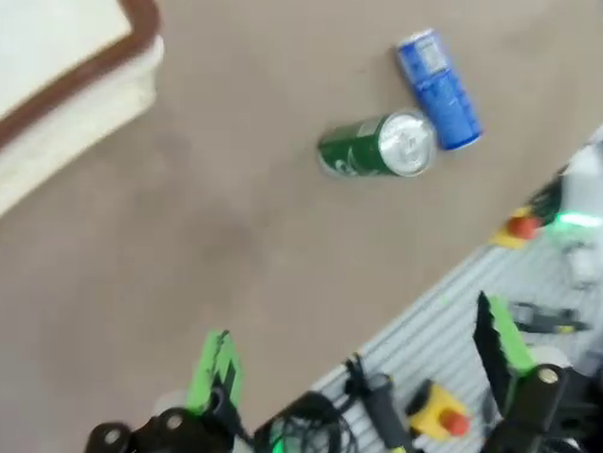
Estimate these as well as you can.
Weighing the point at column 458, row 383 against the point at column 406, row 144 for camera distance, the nearer is the point at column 406, row 144.
The range from the camera to the point at column 375, row 184 is 46.6 centimeters.
Between the point at column 587, row 34 and the point at column 250, row 234, the one that comes first in depth is the point at column 250, row 234.
Of the point at column 386, row 427 and the point at column 36, row 403, the shallower in depth is the point at column 36, row 403.
